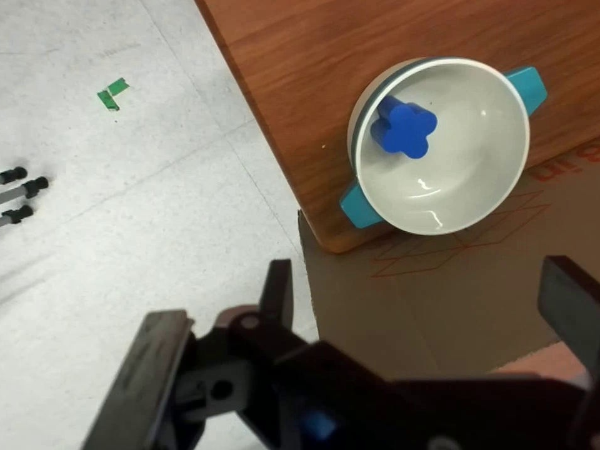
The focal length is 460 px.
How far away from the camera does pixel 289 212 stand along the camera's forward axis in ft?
3.989

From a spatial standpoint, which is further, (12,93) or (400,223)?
(12,93)

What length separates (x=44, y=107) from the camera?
1.074 m

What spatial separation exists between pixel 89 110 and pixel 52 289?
1.629 ft

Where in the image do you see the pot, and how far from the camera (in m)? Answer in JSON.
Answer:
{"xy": [468, 155], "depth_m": 0.360}

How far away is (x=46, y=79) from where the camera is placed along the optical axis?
3.444ft

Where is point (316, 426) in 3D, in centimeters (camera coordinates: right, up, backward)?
(0.4, -4.2, -9.6)

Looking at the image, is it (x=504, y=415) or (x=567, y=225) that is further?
(x=567, y=225)

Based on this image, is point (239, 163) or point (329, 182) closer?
point (329, 182)

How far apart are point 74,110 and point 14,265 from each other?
44.6cm

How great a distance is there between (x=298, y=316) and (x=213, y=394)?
1.257 m

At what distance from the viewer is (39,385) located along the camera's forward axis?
1.382 metres

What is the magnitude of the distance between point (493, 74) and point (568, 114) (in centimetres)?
13.7

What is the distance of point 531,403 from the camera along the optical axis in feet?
0.283

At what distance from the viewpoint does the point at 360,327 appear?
1.083 feet

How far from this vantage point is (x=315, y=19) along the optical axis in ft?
1.107

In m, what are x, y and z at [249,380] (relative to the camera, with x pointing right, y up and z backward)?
(-0.012, -0.039, -0.115)

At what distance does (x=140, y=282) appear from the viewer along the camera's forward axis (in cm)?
127.2
